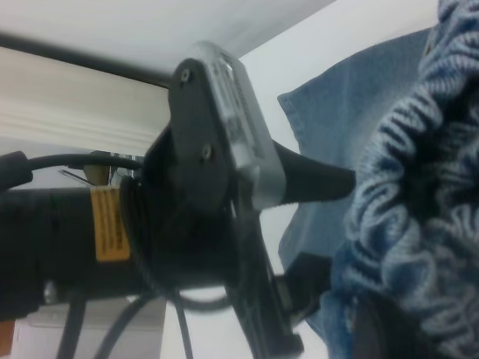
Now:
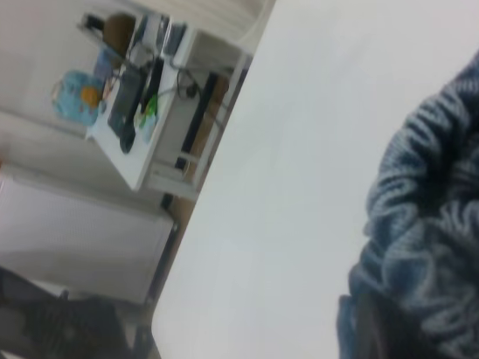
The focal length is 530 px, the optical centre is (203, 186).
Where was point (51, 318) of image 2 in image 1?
out of view
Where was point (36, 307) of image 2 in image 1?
out of view
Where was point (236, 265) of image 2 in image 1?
[199, 335]
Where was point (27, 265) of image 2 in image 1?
out of view
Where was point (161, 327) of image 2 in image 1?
out of view
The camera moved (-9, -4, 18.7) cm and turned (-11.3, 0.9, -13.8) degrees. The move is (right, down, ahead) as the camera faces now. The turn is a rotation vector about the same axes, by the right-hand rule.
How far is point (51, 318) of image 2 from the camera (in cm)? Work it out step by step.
In image 1: out of view, so can't triangulate
Depth by eye ≈ 266.5 cm
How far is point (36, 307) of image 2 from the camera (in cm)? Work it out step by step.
In image 1: out of view, so can't triangulate
Depth by eye ≈ 268.3 cm
